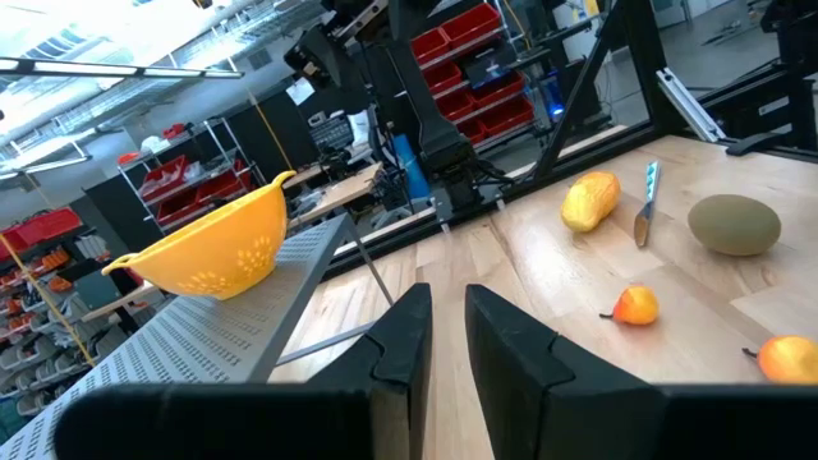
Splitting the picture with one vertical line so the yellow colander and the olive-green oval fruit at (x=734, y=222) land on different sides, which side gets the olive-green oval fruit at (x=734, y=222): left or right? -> right
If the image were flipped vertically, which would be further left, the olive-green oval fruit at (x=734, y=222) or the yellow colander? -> the yellow colander
